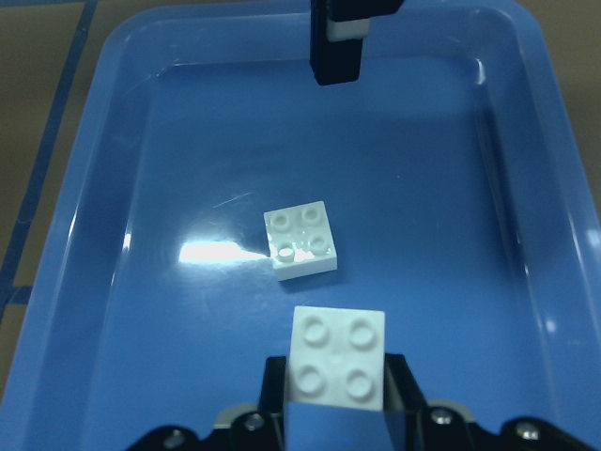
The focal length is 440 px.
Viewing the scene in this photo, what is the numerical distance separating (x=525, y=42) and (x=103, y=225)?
0.25 m

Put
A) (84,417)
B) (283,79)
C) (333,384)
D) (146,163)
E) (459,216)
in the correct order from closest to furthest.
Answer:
(333,384) < (84,417) < (459,216) < (146,163) < (283,79)

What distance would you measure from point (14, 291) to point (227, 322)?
0.12 meters

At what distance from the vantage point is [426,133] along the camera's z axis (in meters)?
0.25

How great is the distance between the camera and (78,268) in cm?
20.9

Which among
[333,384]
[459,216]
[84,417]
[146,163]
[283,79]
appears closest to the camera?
[333,384]

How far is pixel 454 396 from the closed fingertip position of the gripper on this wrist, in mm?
68

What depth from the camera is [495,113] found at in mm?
256

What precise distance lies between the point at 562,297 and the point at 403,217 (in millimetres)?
83

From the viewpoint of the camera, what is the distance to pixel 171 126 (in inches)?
10.53

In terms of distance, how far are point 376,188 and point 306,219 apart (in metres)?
0.05

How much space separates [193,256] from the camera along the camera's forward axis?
230 millimetres

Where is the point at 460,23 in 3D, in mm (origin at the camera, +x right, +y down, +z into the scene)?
(97, -124, 268)

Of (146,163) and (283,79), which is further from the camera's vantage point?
(283,79)

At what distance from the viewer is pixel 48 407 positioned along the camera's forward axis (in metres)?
0.18

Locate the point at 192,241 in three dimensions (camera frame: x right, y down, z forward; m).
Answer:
(-0.059, 0.009, 0.234)

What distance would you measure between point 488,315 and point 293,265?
0.10 m

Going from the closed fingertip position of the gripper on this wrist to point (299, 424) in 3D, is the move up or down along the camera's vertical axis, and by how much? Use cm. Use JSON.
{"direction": "down", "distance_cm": 3.0}

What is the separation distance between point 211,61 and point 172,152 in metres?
0.07

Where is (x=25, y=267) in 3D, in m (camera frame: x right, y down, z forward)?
(-0.150, 0.023, 0.235)

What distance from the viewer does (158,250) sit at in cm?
23.3

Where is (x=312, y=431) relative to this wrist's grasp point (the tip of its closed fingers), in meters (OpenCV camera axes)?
(-0.007, 0.033, 0.032)

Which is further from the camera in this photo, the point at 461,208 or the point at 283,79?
the point at 283,79

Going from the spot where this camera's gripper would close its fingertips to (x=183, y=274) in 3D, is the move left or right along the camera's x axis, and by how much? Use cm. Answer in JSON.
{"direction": "left", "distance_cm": 7.3}

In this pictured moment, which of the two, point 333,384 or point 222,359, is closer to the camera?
point 333,384

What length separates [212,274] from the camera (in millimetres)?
225

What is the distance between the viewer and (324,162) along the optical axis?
25.0 centimetres
